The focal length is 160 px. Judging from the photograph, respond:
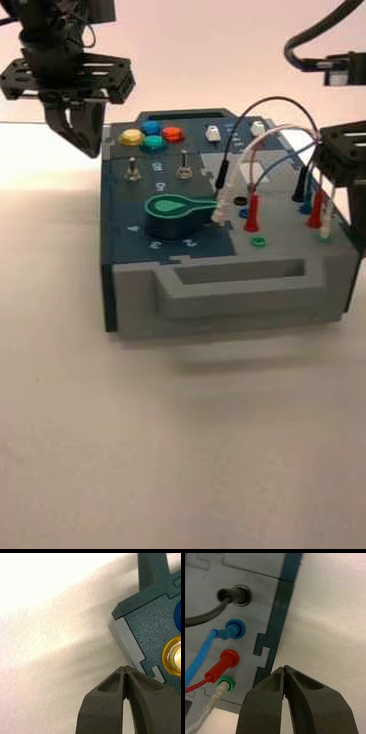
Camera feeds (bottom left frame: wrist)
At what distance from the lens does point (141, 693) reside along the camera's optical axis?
83 millimetres

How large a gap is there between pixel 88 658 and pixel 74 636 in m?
0.032

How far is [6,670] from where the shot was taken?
0.705 feet

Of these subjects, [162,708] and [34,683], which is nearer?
[162,708]

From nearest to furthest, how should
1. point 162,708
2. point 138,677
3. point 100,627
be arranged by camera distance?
point 162,708 → point 138,677 → point 100,627

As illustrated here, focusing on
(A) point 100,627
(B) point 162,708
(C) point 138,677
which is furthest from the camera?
(A) point 100,627

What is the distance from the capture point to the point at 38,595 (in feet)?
0.668

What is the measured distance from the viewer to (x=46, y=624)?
0.677ft

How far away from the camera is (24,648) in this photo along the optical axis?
21.1 centimetres

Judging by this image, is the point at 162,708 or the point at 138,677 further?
the point at 138,677

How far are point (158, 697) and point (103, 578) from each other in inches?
6.37

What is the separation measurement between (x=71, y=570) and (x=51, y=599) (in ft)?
0.137

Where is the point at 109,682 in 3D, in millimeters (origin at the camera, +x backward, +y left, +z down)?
(-101, -12, 24)

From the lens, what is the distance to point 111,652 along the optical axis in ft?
0.673

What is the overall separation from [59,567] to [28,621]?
0.073 meters

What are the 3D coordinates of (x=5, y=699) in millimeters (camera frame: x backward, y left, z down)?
(-219, 104, 70)

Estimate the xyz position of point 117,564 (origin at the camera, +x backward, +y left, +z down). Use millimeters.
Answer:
(-195, -33, -95)

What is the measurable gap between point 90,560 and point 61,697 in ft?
0.565

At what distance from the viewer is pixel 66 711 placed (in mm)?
216

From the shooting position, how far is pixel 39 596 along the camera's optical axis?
0.668 ft

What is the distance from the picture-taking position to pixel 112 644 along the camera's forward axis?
0.204 meters

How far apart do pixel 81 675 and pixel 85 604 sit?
0.089 metres
